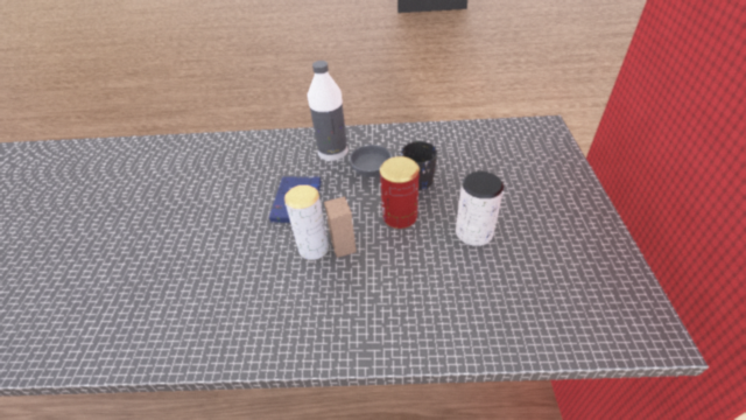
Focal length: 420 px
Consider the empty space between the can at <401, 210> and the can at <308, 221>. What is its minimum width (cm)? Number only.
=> 11.3
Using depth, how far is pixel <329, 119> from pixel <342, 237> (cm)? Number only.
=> 27.9
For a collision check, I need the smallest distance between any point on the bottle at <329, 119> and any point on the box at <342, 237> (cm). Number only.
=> 22.8
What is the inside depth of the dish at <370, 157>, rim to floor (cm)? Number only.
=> 1.8
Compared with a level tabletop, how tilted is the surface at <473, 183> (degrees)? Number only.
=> 1
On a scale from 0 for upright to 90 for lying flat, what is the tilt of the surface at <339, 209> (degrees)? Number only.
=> 88
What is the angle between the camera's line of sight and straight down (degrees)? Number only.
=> 45
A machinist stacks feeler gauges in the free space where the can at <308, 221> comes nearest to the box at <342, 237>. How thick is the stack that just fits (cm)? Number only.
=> 0.7
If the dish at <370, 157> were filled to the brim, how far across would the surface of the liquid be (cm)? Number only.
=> 8.5
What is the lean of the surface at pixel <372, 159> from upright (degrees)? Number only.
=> 88
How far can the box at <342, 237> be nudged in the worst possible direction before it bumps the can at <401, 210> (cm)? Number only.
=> 6.9
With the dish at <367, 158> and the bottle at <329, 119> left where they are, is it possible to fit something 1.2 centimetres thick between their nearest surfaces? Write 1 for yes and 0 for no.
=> 1
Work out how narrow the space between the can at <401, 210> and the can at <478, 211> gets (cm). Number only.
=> 7.4
